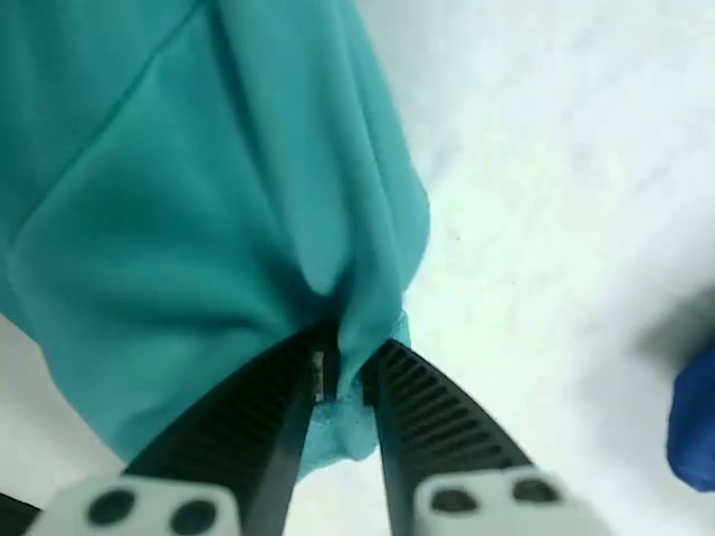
Input: Between the spot at pixel <307, 105> and the spot at pixel <368, 478>, how much farther out is the latter? In metres, please.
Output: around 0.092 m
Input: is the spot at pixel <601, 505> nearer to camera compared to the spot at pixel <494, 107>
Output: no
Input: Depth to the spot at pixel <76, 101>, please. In metres, please.
Output: around 0.108 m
Input: What's the camera's distance to the spot at pixel <222, 421>? In metres, please.
Output: around 0.095 m
Input: Let me know the depth of the spot at pixel <212, 162>. In metres, please.
Output: around 0.114 m
Input: How long would a straight line from the spot at pixel <212, 162> to the spot at pixel <76, 101> be? In metres, please.
Output: around 0.030 m
Input: Tell me the distance between the spot at pixel <222, 421> and the spot at pixel <368, 478>. In metres, please.
Output: around 0.115 m
